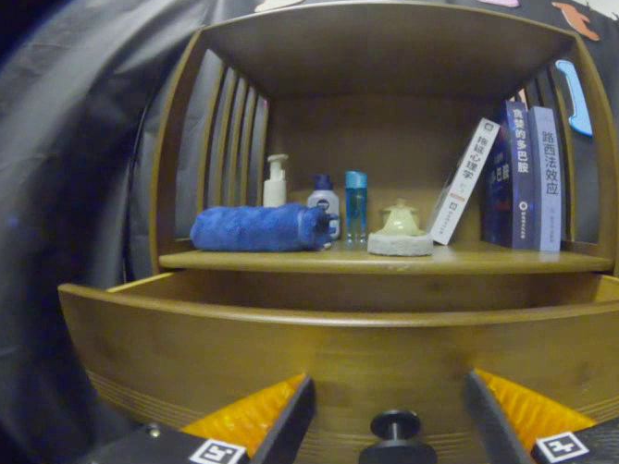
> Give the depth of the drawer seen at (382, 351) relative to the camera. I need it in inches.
About 5.2 in
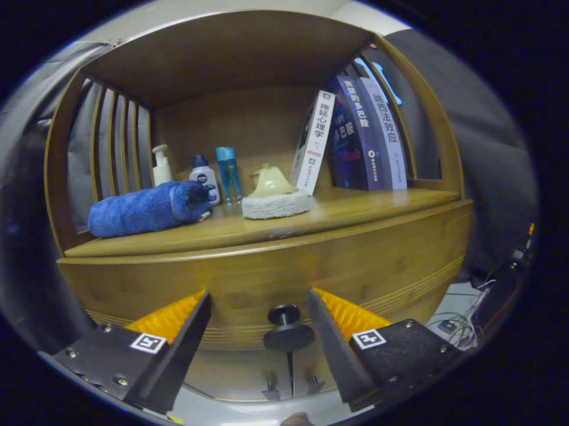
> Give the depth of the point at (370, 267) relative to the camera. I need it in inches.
About 6.1 in
